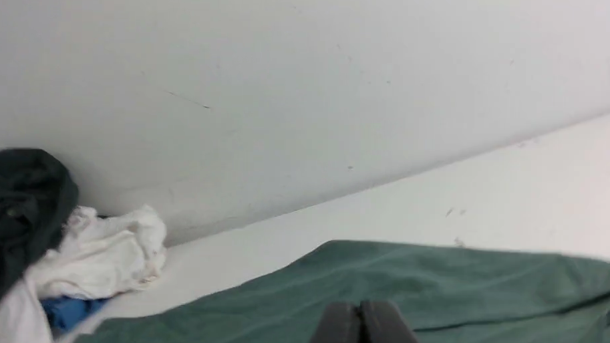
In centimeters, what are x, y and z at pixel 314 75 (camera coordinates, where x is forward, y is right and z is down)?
(74.8, 1.2, -11.8)

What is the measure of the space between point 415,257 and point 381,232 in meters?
0.080

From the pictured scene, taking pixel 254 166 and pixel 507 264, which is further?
pixel 254 166

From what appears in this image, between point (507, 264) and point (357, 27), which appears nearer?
point (507, 264)

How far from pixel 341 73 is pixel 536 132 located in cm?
26.5

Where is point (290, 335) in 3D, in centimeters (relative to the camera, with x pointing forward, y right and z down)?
(54.9, -1.3, 14.9)

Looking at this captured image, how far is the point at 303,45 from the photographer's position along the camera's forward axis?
731mm

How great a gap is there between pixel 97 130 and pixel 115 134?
22mm

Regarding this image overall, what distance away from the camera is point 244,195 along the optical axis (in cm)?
82.0

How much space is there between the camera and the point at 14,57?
0.733 meters

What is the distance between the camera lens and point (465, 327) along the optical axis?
0.507m

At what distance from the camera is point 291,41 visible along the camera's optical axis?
0.730 metres

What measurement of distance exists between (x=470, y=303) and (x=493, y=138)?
1.027 ft

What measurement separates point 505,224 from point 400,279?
0.126 m

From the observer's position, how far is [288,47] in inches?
28.85

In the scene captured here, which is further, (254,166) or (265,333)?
(254,166)

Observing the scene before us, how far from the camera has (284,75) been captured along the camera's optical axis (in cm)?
74.7

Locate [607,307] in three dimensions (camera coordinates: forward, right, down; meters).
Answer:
(0.456, 0.232, 0.105)

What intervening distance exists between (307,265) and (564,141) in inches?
13.44

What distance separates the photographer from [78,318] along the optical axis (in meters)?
0.665

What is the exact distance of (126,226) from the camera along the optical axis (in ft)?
2.407
